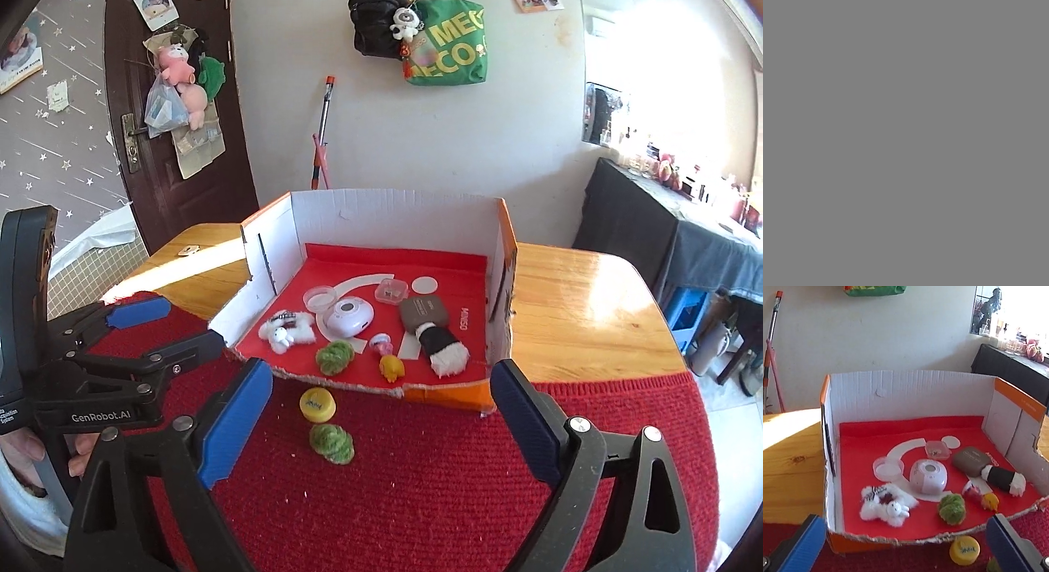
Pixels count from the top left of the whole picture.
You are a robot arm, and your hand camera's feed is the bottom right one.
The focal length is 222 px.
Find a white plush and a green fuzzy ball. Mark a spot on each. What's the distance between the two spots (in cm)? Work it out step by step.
White plush: at (885, 504), depth ~ 23.2 cm
Green fuzzy ball: at (952, 504), depth ~ 22.9 cm
Difference across the image ~ 7.1 cm
Depth difference = 23.2 - 22.9 = 0.3 cm
Straight-line distance = sqrt(difference across the image**2 + depth difference**2) = sqrt(7.1**2 + 0.3**2) = 7.1 cm
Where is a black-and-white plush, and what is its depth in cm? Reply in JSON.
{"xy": [1005, 480], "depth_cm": 27.4}
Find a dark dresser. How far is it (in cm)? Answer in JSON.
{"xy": [1047, 382], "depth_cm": 81.0}
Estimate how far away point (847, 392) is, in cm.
31.5
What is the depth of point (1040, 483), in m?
0.276
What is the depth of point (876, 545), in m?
0.189
